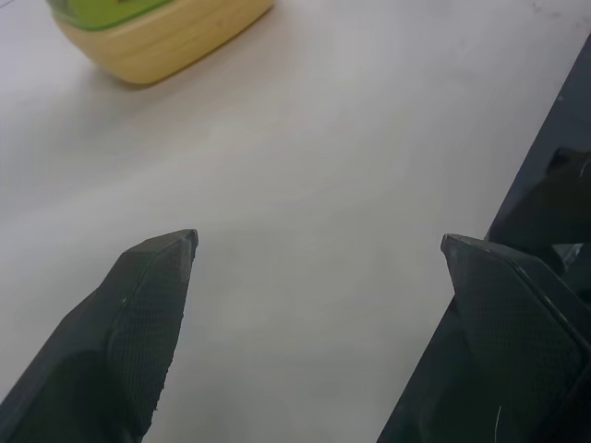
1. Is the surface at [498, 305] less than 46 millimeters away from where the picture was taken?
no
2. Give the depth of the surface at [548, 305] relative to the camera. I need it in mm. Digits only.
62
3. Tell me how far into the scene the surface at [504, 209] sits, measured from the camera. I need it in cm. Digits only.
14.3
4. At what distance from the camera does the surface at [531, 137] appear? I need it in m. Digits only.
0.160
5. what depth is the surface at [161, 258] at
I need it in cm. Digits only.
7.4
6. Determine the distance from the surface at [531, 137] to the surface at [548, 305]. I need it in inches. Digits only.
5.0
